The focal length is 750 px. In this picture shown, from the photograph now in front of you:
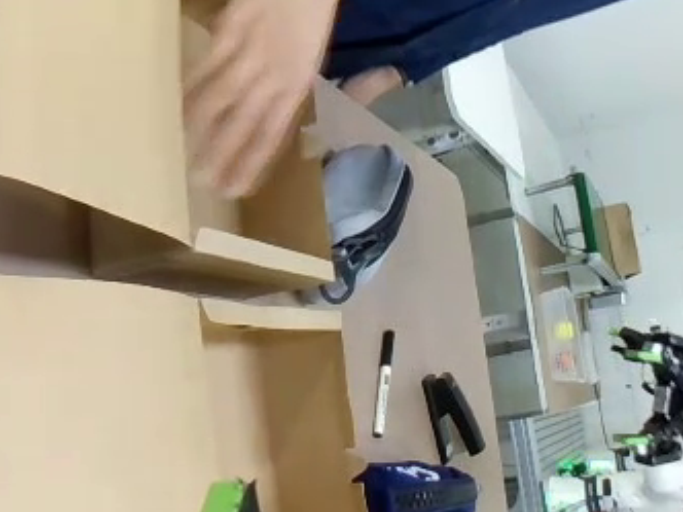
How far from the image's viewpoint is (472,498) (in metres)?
0.816

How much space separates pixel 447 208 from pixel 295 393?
65.8 cm

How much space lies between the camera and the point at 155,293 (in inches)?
15.17

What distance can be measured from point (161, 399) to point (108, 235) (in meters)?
0.143

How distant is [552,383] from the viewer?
80.09 inches

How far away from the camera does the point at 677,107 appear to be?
10.657 ft

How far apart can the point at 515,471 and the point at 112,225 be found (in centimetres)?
179.7

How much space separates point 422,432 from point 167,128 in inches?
23.26

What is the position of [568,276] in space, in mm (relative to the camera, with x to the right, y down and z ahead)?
(690, 60, 2201)

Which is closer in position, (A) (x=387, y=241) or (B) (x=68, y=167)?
(B) (x=68, y=167)

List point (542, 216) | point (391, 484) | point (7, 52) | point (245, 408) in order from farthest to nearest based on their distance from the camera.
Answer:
1. point (542, 216)
2. point (391, 484)
3. point (245, 408)
4. point (7, 52)

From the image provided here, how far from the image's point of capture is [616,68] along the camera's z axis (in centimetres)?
306.8

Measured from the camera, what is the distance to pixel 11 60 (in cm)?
28.1

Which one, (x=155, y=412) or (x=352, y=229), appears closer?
(x=155, y=412)

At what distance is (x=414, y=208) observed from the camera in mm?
1022

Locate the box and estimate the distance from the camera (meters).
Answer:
[93, 62], 0.354 meters

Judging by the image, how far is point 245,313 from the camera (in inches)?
18.94

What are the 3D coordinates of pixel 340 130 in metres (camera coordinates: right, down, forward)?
(-0.003, -0.144, 0.853)
